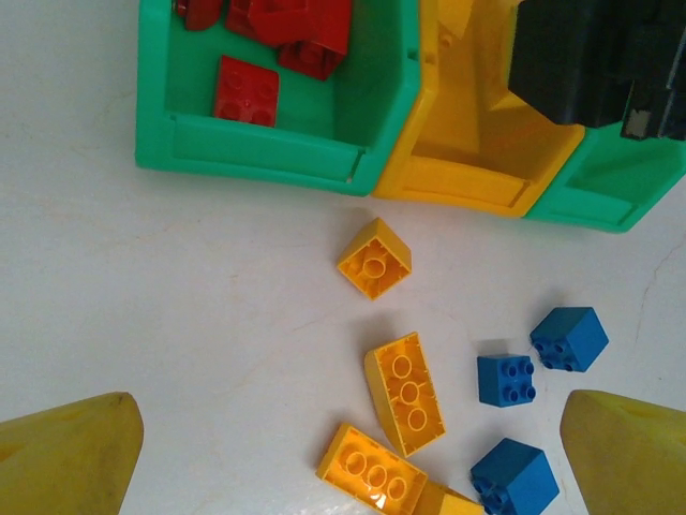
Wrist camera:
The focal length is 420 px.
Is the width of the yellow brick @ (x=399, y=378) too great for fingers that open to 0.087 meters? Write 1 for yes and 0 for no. 0
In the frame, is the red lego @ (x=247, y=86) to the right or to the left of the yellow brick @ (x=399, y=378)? Left
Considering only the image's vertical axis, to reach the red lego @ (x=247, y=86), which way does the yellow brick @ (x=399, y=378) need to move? Up
